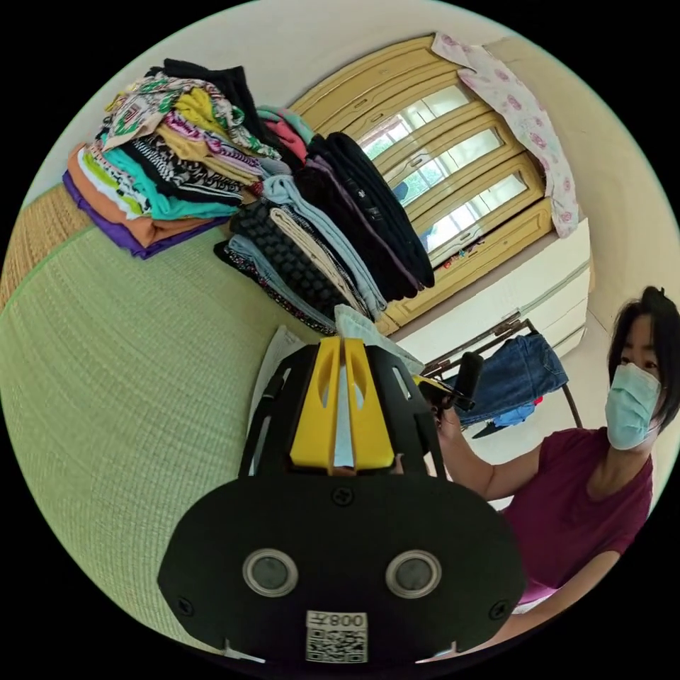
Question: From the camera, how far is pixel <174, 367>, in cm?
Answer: Around 27.0 centimetres.

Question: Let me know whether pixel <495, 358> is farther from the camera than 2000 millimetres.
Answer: No.

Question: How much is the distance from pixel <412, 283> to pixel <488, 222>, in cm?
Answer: Around 150.7 centimetres.

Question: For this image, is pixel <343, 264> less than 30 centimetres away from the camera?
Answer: No.

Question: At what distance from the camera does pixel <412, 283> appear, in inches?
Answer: Around 21.8 inches.

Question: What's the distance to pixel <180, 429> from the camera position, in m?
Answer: Around 0.233 metres.

